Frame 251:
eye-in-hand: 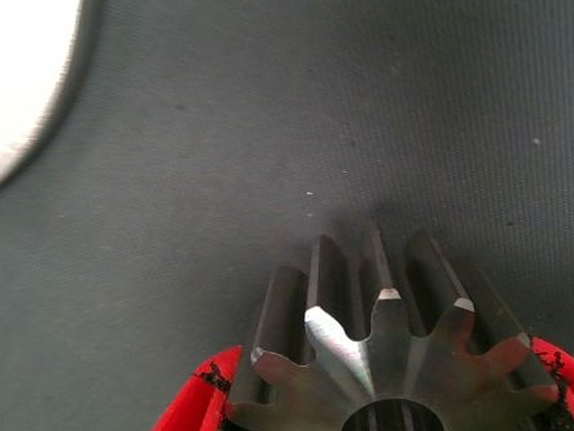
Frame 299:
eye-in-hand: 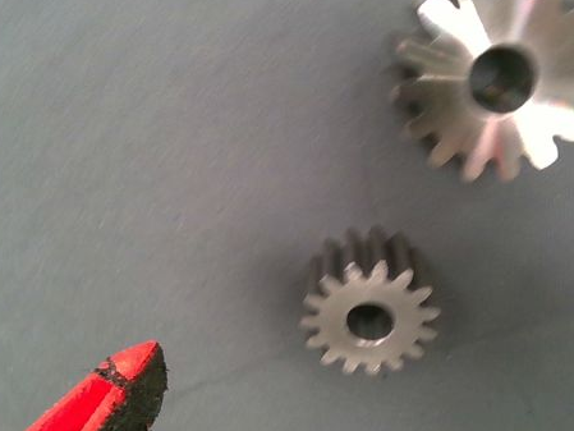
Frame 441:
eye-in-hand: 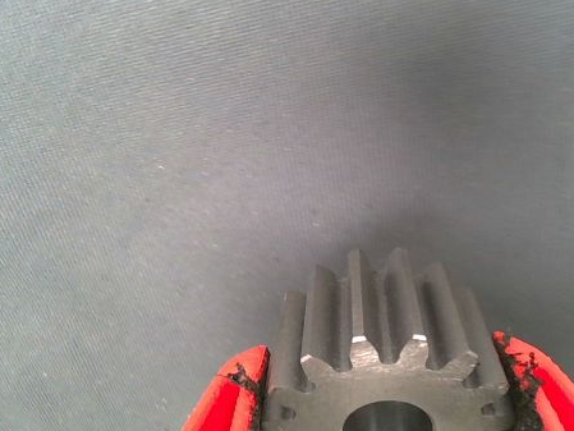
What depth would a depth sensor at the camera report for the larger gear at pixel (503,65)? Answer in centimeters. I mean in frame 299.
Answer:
Maybe 12 cm.
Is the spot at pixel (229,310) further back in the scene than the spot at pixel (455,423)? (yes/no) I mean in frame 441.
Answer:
yes
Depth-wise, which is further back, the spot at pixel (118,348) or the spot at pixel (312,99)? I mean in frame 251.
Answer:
Looks like the spot at pixel (118,348).
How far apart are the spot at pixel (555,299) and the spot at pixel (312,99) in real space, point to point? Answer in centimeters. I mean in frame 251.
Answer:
Best guess: 8 cm.
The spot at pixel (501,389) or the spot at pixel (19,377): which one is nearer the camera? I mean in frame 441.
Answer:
The spot at pixel (501,389) is nearer.
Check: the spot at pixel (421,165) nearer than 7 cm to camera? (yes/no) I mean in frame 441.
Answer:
no
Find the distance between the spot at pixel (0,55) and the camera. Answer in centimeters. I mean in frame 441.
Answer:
13 cm or so.
